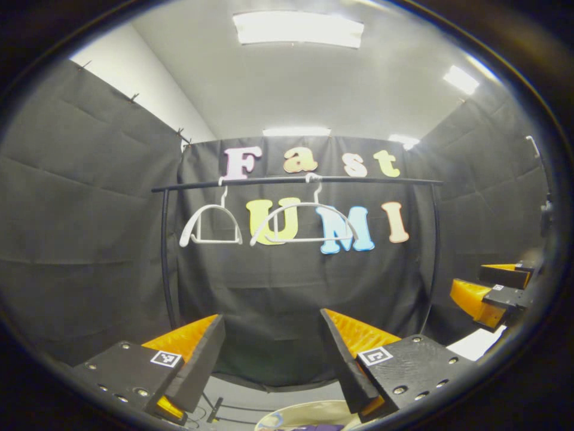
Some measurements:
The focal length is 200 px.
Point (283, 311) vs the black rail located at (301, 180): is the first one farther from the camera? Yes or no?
yes
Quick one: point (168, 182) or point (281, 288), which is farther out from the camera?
point (168, 182)
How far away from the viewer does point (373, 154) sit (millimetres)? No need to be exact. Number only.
1230
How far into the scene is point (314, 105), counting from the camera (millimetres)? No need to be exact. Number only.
2170
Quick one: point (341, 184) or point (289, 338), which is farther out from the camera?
point (341, 184)
